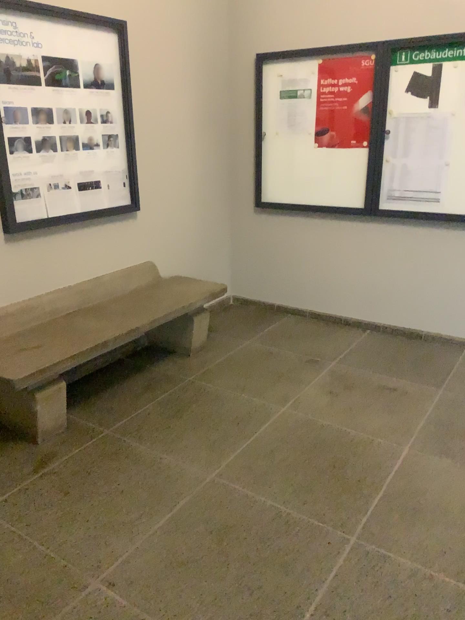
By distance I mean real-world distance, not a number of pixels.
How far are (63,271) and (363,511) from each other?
2.11 m

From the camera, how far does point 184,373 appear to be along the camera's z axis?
330cm

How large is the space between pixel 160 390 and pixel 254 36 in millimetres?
2711

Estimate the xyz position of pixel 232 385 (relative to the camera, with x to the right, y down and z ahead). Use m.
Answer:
(0.01, 0.50, 3.14)

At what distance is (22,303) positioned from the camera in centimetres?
287

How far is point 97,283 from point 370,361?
6.11 feet

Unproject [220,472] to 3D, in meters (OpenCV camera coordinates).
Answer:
(-0.05, 0.77, 2.35)

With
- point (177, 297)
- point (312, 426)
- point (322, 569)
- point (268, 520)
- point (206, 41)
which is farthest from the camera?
point (206, 41)

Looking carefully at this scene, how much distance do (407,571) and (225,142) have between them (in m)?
3.30

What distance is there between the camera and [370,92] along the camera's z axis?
348 centimetres

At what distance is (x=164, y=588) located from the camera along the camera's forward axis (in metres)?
1.76

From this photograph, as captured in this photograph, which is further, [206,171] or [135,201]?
[206,171]

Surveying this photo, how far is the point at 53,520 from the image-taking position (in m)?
2.07

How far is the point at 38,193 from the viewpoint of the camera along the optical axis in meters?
2.82

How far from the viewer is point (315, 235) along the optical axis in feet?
13.2

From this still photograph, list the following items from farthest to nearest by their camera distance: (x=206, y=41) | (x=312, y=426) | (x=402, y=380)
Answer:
(x=206, y=41), (x=402, y=380), (x=312, y=426)

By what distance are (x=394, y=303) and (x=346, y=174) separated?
3.30ft

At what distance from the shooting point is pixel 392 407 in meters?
2.87

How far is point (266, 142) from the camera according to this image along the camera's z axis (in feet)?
13.2

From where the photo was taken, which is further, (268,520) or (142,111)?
(142,111)

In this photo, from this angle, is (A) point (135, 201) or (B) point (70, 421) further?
(A) point (135, 201)

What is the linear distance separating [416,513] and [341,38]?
9.87 ft

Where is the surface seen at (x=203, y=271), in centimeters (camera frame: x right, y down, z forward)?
(-23, -27, 429)
